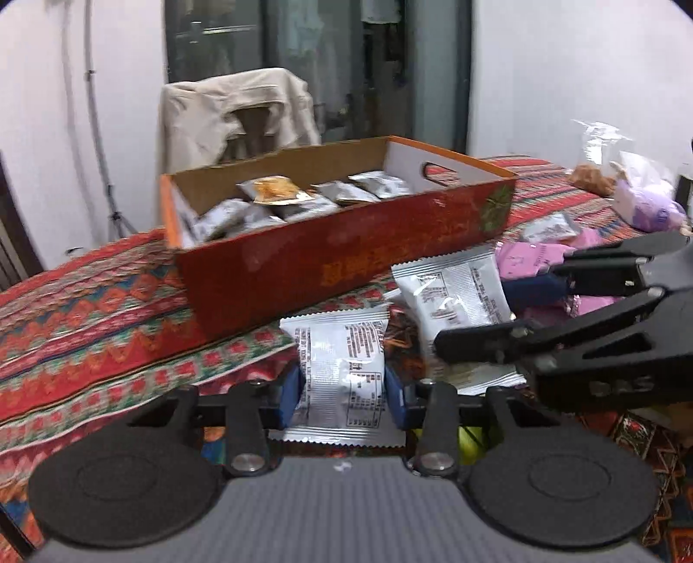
Given the surface at (526, 330) and the surface at (592, 419), return the one closer to the camera.
The surface at (526, 330).
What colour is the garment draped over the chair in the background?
The garment over the chair is beige.
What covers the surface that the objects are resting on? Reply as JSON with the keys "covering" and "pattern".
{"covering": "cloth", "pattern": "multicoloured stripes and woven-looking designs"}
which is nearer, the surface at (523, 116) or the surface at (189, 66)
The surface at (189, 66).
Say the depth of the silver packet at (340, 363). Roughly is fine.
140 mm.
what is distance between the surface at (523, 116) and the silver packet at (340, 363)
Roughly is fine.
2823 mm.
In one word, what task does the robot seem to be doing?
Packing
